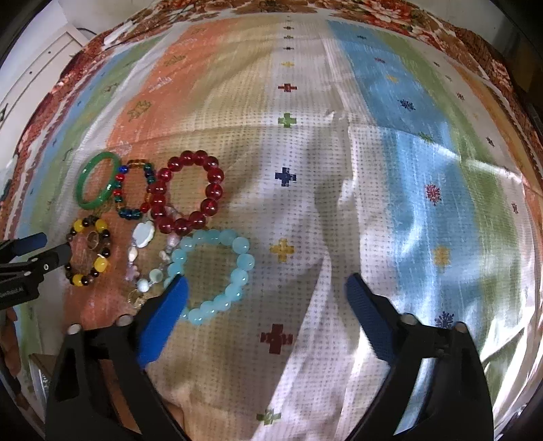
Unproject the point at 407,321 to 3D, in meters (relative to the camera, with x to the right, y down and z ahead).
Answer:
(0.055, 0.040, 0.064)

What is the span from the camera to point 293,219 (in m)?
0.144

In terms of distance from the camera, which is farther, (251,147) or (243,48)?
(243,48)

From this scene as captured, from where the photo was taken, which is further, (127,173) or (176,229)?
(127,173)

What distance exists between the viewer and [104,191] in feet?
0.541

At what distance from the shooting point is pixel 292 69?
0.669 ft

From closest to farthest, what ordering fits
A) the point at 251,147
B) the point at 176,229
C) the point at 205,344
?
1. the point at 205,344
2. the point at 176,229
3. the point at 251,147

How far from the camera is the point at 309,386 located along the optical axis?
0.334 ft

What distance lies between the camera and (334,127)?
0.544ft

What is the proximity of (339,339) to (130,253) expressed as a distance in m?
0.169

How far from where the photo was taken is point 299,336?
0.115 metres

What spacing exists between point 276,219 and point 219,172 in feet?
0.189

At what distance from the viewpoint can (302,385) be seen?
0.102m

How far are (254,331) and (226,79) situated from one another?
25.8 centimetres

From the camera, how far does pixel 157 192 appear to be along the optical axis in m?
0.157

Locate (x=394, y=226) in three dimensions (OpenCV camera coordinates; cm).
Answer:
(9.4, 0.3, 13.8)

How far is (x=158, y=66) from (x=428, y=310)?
47.9 cm
